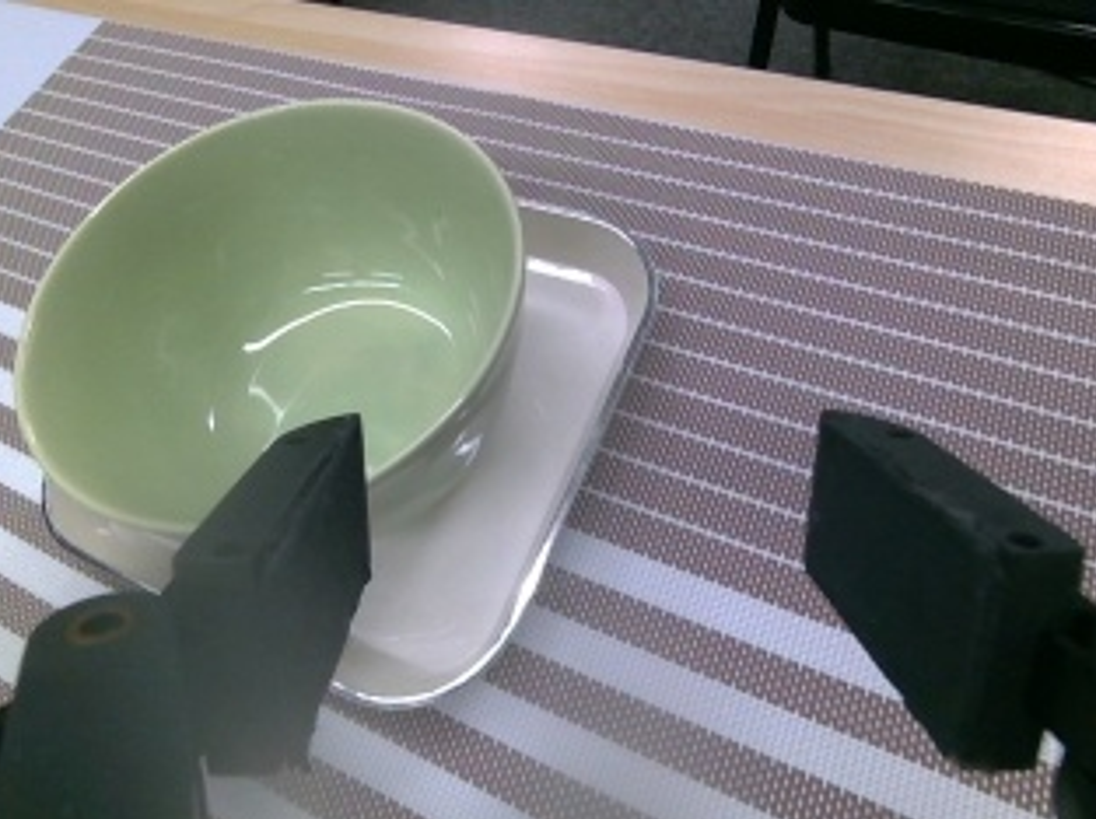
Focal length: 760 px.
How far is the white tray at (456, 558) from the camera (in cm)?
21.3
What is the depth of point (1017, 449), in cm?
19.7
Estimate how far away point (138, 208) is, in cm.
20.0
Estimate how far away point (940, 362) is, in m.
0.212
